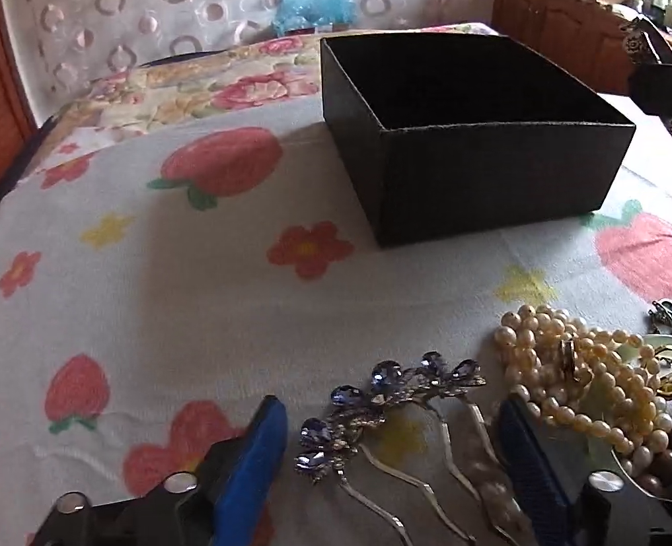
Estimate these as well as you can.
Quick one: pixel <325, 137> nearer the lens than pixel <521, 136>?
Answer: nope
How far from the camera would you say pixel <429, 85> is?
Answer: 24.0 centimetres
Find the depth of pixel <427, 249>.
Answer: 17.1 centimetres
